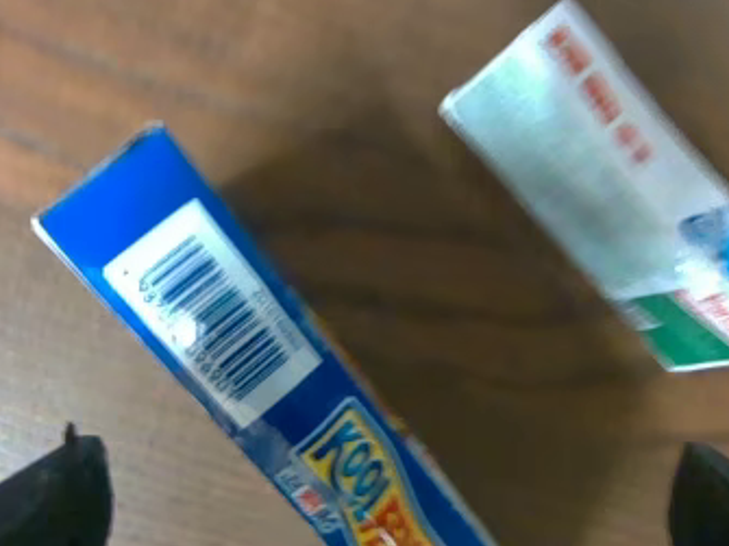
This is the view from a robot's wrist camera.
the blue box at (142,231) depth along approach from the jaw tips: 3 cm
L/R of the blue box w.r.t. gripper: left
